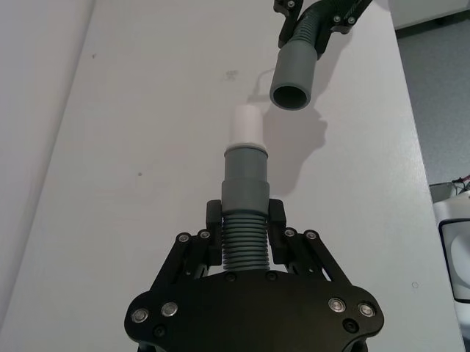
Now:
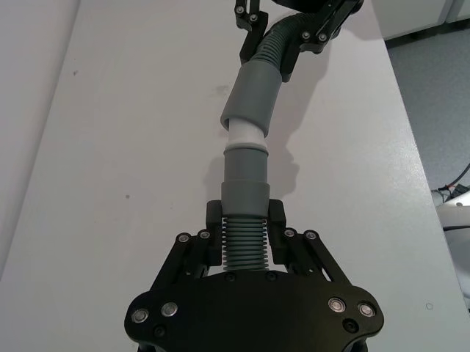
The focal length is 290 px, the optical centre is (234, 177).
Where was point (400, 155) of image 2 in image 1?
[403, 144]
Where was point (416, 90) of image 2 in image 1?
[437, 79]
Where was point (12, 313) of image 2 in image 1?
[37, 275]
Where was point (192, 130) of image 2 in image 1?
[202, 114]
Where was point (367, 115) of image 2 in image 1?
[374, 104]
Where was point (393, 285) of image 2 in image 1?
[386, 267]
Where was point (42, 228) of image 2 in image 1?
[63, 202]
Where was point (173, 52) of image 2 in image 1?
[188, 38]
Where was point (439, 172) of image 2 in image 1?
[455, 164]
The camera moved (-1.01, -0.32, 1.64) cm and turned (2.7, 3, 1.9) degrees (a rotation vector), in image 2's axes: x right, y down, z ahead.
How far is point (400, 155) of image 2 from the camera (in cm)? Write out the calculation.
Match in image 1: (403, 144)
Lens distortion: small
Corrected for the turn = (403, 144) rotated by (-2.7, -3, -1.9) degrees = (382, 153)
Parallax in x = 382 - 400 = -18 px
Pixels from centre = 382 - 234 = 148 px
Depth = (focal length · move right - pixels from centre · move ahead) / parallax = (290 · (-1.01) - 148 · 1.64) / (-18) = (-292.9 - 242.72) / (-18) = -535.62 / (-18) = 29.8 cm
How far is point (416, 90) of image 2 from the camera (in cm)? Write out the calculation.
Match in image 1: (437, 79)
Lens distortion: small
Corrected for the turn = (437, 79) rotated by (-2.7, -3, -1.9) degrees = (409, 91)
Parallax in x = 409 - 416 = -7 px, too small to triangulate
Depth ≈ 110.3 cm
